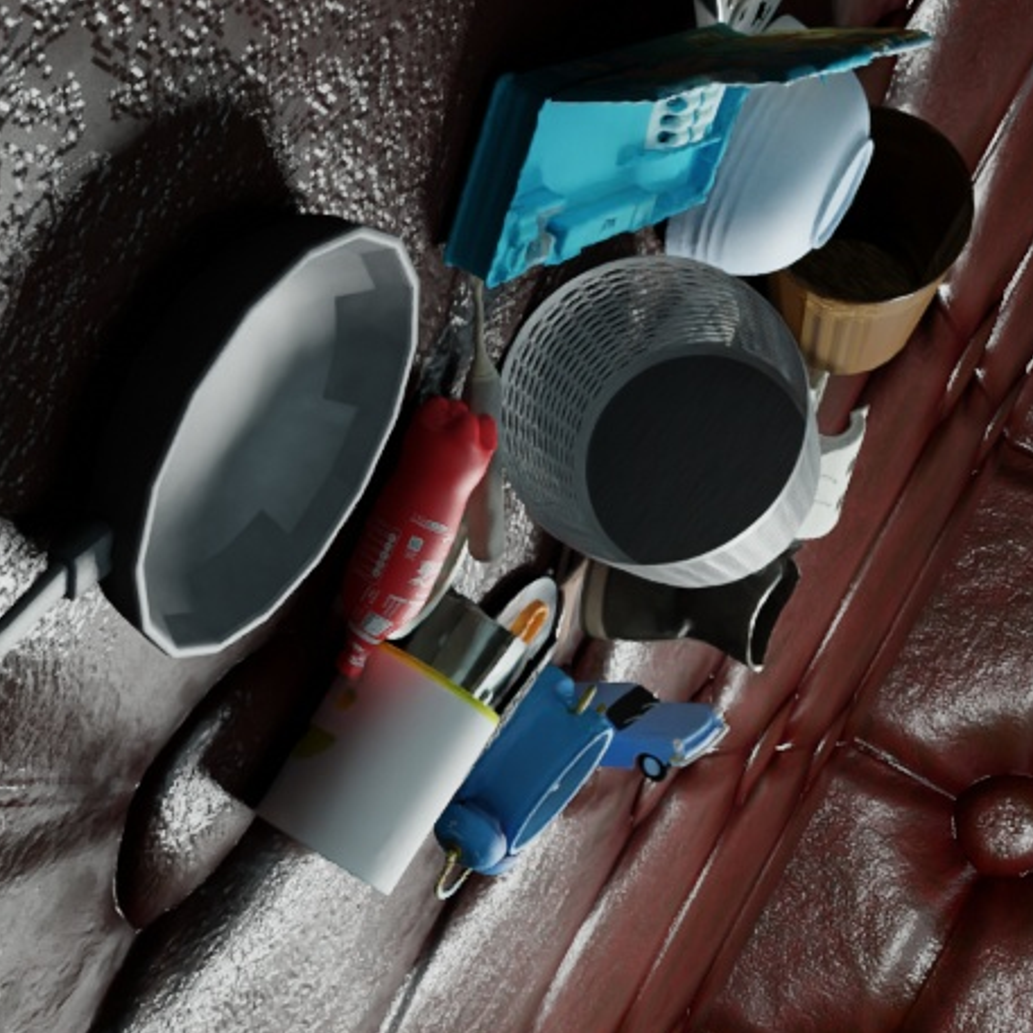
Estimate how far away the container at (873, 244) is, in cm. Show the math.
Edge pixels: (948, 139), (807, 362)
Real size ~ 17.1 cm
Size in the image = sqrt((948 - 807)**2 + (362 - 139)**2) = 264 px
Focal length ~ 2070 px
Depth = focal length * real size / size in the image = 2070 * 17.1 / 264 = 134.1 cm
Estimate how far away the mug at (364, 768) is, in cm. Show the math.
Edge pixels: (436, 671), (318, 856)
Real size ~ 11.0 cm
Size in the image = sqrt((436 - 318)**2 + (856 - 671)**2) = 219 px
Depth = focal length * real size / size in the image = 2070 * 11.0 / 219 = 104.0 cm
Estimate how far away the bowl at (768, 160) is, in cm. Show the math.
Edge pixels: (848, 66), (722, 271)
Real size ~ 13.5 cm
Size in the image = sqrt((848 - 722)**2 + (271 - 66)**2) = 241 px
Depth = focal length * real size / size in the image = 2070 * 13.5 / 241 = 116.0 cm
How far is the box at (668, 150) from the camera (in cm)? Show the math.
Edge pixels: (458, 203), (930, 36)
Real size ~ 22.9 cm
Size in the image = sqrt((930 - 458)**2 + (203 - 36)**2) = 501 px
Depth = focal length * real size / size in the image = 2070 * 22.9 / 501 = 94.6 cm
